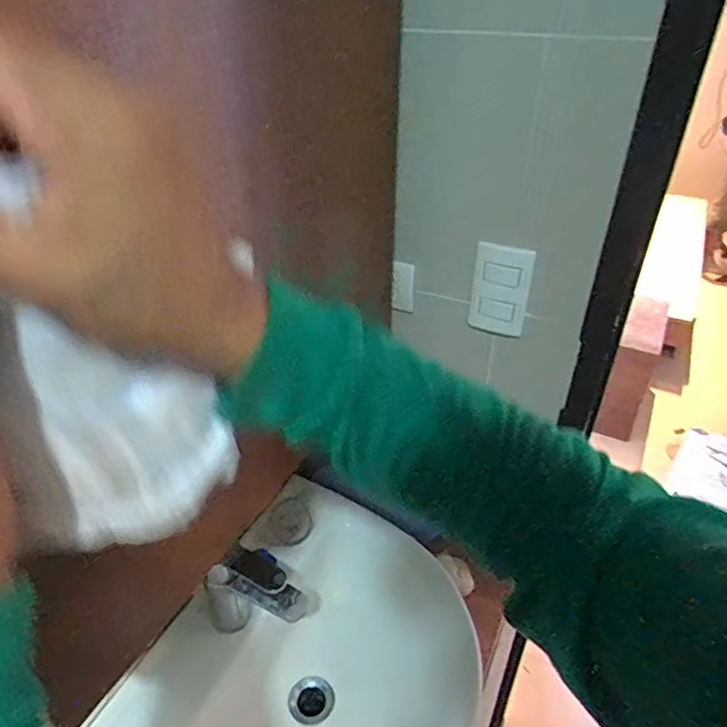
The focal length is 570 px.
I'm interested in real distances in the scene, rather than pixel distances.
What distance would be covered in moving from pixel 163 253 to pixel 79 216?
0.03 meters

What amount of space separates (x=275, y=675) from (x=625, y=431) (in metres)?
1.74

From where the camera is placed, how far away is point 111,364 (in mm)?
262

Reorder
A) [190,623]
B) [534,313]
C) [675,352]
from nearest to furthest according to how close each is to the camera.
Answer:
1. [534,313]
2. [190,623]
3. [675,352]

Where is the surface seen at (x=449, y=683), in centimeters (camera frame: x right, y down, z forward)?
(12.4, 46.2, 81.7)

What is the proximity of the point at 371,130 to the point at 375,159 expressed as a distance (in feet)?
0.11

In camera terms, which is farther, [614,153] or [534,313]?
[534,313]

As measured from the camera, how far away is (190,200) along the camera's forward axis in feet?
0.69

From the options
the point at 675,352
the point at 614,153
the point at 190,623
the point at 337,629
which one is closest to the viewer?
the point at 614,153

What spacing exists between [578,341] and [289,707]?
0.62 m

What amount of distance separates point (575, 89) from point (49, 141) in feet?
1.70

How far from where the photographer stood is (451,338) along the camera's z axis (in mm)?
769

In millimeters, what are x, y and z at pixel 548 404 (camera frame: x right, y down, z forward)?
(243, 54, 745)

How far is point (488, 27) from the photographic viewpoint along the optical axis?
658 millimetres

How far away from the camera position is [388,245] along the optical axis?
2.438 ft

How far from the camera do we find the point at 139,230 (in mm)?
200

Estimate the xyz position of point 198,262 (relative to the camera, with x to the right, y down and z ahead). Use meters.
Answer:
(-0.064, -0.039, 0.220)

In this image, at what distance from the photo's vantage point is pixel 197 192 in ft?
0.70

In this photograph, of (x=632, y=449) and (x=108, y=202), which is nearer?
(x=108, y=202)

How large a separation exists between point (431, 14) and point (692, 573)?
0.72 m

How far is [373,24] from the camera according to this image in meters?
0.60

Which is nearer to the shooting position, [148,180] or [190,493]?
[148,180]

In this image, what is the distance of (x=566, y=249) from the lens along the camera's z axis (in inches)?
25.54
